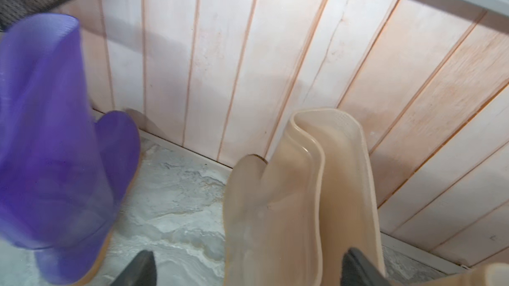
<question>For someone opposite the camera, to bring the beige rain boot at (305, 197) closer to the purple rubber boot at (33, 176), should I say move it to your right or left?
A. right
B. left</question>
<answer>A. right</answer>
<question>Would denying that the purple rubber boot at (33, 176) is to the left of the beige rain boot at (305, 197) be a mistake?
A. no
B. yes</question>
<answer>B. yes</answer>
